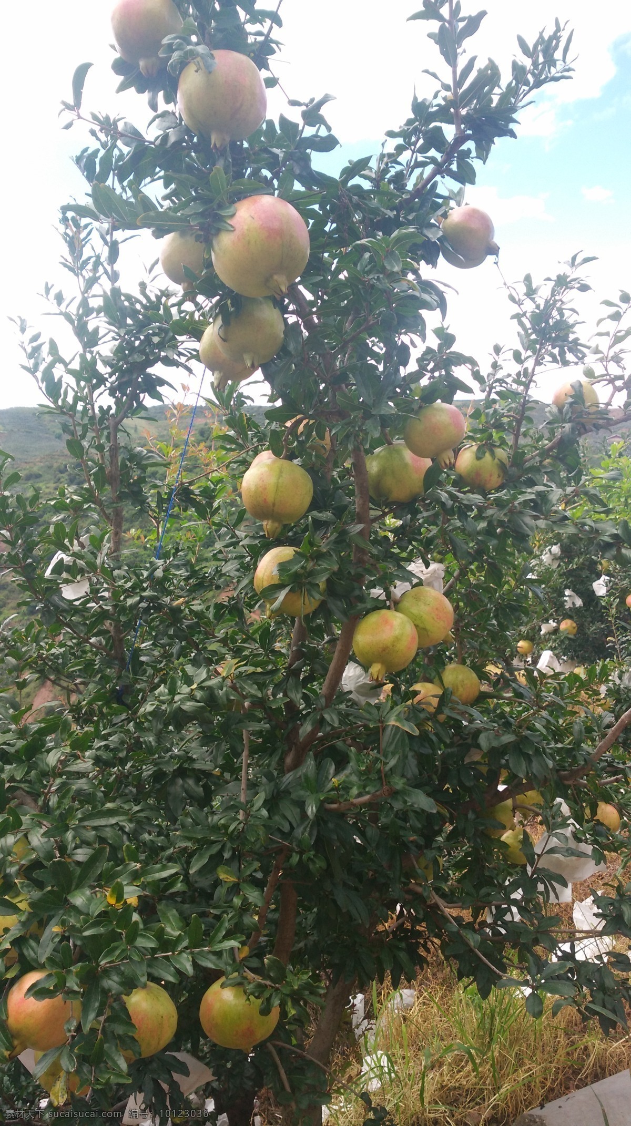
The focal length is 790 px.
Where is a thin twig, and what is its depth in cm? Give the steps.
Location: (268, 895)
Edge pixels: (250, 949), (285, 846)
Size in pixels = √((285 - 250)² + (949 - 846)²) = 109 px
Actual size ≈ 11.5 cm
Depth = focal length × actual size / size in pixels = 790 × 11.5 / 109 = 83.3 cm
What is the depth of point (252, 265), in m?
0.649
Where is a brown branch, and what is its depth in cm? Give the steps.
Location: (350, 624)
Edge pixels: (298, 766), (362, 448)
Size in pixels = √((362 - 298)² + (766 - 448)²) = 324 px
Actual size ≈ 35.4 cm
Depth = focal length × actual size / size in pixels = 790 × 35.4 / 324 = 86.3 cm
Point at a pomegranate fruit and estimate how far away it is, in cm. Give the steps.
Location: (262, 248)
Edge pixels: (240, 293), (284, 200)
Size in pixels = √((284 - 240)² + (293 - 200)²) = 103 px
Actual size ≈ 8.5 cm
Depth = focal length × actual size / size in pixels = 790 × 8.5 / 103 = 65.2 cm
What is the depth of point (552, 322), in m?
1.054
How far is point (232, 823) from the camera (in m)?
0.754
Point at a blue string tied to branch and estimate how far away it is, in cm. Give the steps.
Location: (161, 541)
Edge pixels: (119, 700), (204, 371)
Size in pixels = √((204 - 119)² + (700 - 371)²) = 340 px
Actual size ≈ 45.7 cm
Depth = focal length × actual size / size in pixels = 790 × 45.7 / 340 = 106.2 cm
